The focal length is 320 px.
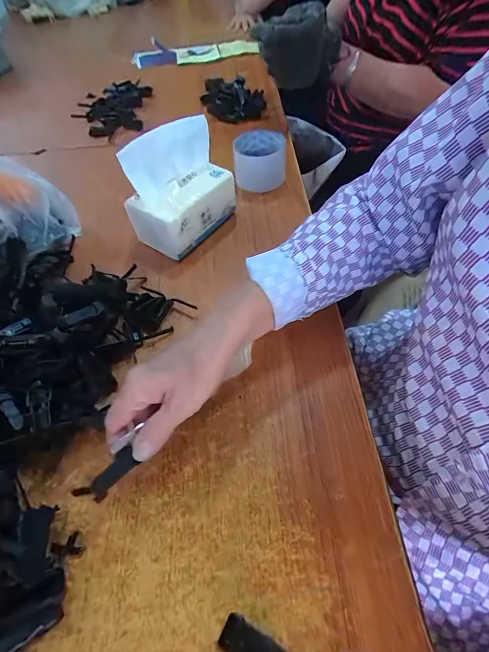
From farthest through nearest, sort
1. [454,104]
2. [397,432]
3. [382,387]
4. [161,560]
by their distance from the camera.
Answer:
[382,387], [397,432], [161,560], [454,104]

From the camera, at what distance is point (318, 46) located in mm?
575

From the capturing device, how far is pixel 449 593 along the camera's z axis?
1.004 feet

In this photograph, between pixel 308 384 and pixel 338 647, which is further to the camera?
pixel 308 384

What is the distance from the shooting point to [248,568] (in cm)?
25.8

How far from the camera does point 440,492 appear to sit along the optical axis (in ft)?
0.88

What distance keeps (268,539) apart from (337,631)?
0.239 ft

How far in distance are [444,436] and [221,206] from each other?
38.5cm

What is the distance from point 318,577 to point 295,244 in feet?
0.92

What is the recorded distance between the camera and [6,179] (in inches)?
16.72

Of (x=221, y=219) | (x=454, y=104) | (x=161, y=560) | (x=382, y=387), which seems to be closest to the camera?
(x=454, y=104)

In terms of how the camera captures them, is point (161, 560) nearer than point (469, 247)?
No

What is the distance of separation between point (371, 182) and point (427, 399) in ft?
0.67

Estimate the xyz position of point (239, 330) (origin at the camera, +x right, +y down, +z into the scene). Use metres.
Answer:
(-0.004, 0.004, 0.275)

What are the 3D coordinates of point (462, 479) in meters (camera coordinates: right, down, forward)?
(0.171, 0.120, 0.252)

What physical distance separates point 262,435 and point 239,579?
0.11 m

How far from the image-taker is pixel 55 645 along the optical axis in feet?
0.77

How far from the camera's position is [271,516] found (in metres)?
0.28

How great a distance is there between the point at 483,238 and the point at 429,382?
0.428 ft

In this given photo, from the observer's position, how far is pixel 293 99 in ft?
2.64

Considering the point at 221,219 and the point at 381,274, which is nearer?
the point at 381,274

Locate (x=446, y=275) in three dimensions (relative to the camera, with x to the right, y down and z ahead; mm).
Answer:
(161, -40, 257)

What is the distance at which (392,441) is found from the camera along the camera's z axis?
0.33 m
